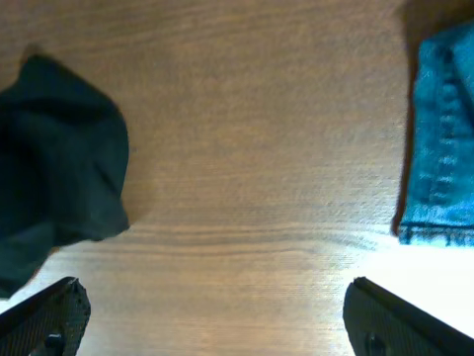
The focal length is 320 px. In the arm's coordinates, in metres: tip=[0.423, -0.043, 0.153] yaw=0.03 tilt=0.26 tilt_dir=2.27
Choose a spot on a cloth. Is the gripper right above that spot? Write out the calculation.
Cloth: at (470, 182)
Where the gripper would land: (248, 176)
Gap right in the picture ≈ 0.148 m
Gap up in the picture ≈ 0.005 m
Picture right, in the arm's axes = (cos(yaw), sin(yaw)) = (cos(0.03), sin(0.03)) = (1.000, 0.030)
Picture up, in the arm's axes = (-sin(yaw), cos(yaw)) = (-0.030, 1.000)
Move = gap right × picture right + gap up × picture up = 0.148 × (1.000, 0.030) + 0.005 × (-0.030, 1.000) = (0.148, 0.009) m
New position = tip + move = (0.423, -0.043) + (0.148, 0.009) = (0.571, -0.034) m
Distance to move = √(0.148² + 0.009²) = 0.148 m
Lined up (within 0.02 m)? 0.148 ≥ 0.02, so no
